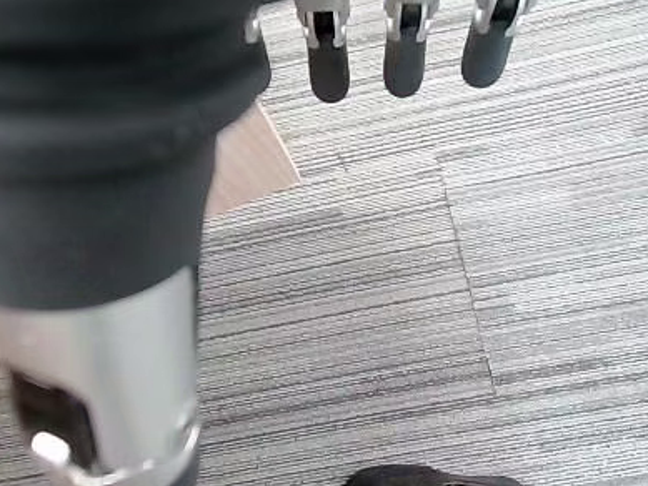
> how far away is the spot at (522, 476) from the camera in this shot
[A] 186 mm
[B] 805 mm
[C] 494 mm
[D] 303 mm
[C] 494 mm
> Looking at this photo, what's the depth of the spot at (403, 133)?
[A] 1201 mm
[B] 322 mm
[C] 622 mm
[D] 167 mm
[C] 622 mm
> how much farther is the spot at (587, 64) compared to the spot at (402, 466)
[A] 73 mm
[B] 214 mm
[C] 125 mm
[C] 125 mm
> What's the as-the-crow-flies distance from the spot at (540, 119) to the spot at (587, 64)?
[A] 91 mm
[B] 43 mm
[A] 91 mm
